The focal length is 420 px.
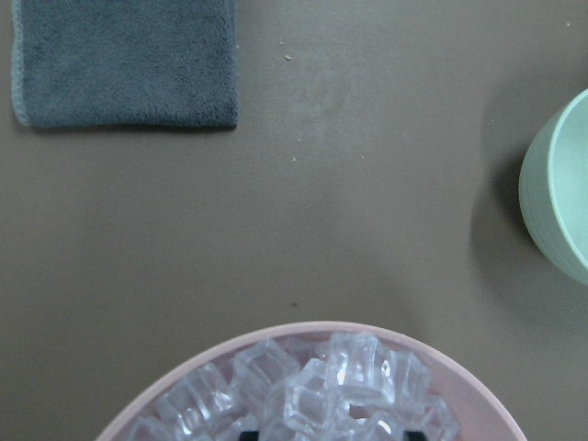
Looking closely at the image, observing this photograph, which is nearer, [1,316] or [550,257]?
[1,316]

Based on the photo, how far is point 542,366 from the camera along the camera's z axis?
11.28 inches

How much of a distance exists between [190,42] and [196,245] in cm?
12.3

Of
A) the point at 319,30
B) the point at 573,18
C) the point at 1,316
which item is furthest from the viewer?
the point at 573,18

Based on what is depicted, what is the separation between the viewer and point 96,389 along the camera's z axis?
23.2 cm

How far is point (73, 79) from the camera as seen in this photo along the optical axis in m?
0.240

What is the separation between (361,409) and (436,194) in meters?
0.167

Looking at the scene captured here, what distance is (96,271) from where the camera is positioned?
240mm

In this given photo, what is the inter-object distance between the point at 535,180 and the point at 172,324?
0.230 meters

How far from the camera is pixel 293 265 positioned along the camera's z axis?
0.861ft

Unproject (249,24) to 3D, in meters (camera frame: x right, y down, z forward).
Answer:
(-0.030, -0.127, 0.277)

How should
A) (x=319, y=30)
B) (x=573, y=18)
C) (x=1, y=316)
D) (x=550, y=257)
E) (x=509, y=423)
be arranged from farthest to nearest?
(x=573, y=18) > (x=319, y=30) > (x=550, y=257) > (x=1, y=316) > (x=509, y=423)

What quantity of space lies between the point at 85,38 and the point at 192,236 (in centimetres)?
13.1

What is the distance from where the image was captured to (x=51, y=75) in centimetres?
23.8

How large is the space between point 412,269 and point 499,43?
0.183 meters

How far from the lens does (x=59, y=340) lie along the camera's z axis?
0.761 feet

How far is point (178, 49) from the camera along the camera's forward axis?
10.08 inches

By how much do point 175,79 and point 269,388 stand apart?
7.20 inches

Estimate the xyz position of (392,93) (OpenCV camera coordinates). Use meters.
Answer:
(0.067, -0.086, 0.291)

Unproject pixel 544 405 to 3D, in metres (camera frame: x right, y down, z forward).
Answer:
(0.167, 0.125, 0.283)

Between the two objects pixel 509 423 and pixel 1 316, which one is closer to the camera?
pixel 509 423

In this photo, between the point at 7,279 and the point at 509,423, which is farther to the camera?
the point at 7,279

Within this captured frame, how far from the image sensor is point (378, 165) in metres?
0.282
